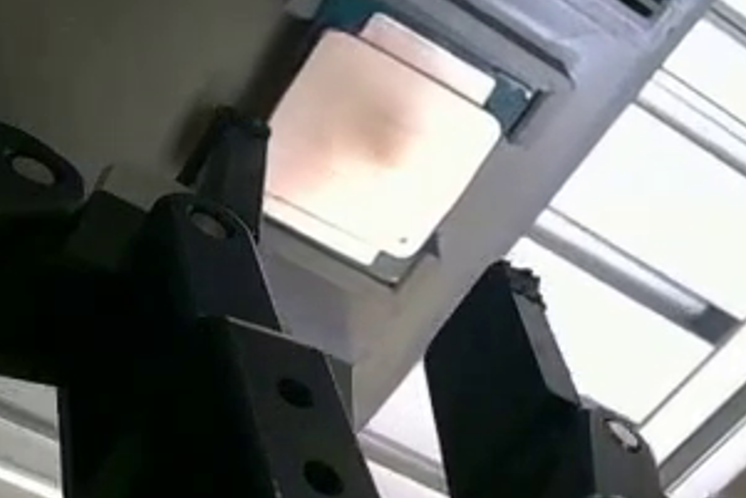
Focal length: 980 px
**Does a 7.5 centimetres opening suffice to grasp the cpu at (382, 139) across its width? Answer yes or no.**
yes

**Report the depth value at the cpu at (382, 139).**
196 millimetres

